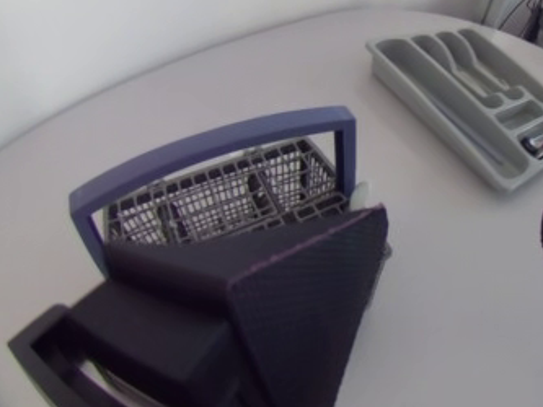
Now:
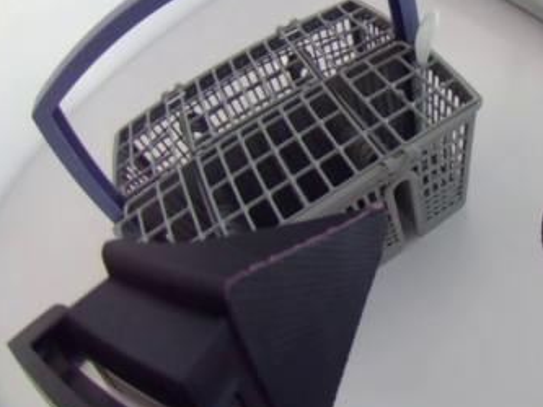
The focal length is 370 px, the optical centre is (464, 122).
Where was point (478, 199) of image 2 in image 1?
[382, 304]
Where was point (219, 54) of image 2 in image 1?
[177, 124]
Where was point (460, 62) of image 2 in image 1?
[384, 181]
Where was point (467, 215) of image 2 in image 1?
[372, 316]
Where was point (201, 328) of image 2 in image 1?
on the gripper
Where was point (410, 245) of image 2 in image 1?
hidden
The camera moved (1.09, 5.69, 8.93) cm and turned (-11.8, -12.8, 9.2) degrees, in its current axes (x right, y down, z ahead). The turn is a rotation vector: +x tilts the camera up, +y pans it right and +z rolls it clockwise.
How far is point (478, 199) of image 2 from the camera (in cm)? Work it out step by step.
Match in image 1: (382, 304)
Lens distortion: too large to triangulate
Estimated depth ≈ 29.6 cm
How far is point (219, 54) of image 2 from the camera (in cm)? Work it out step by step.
Match in image 1: (177, 124)
Lens distortion: too large to triangulate
Estimated depth ≈ 40.4 cm
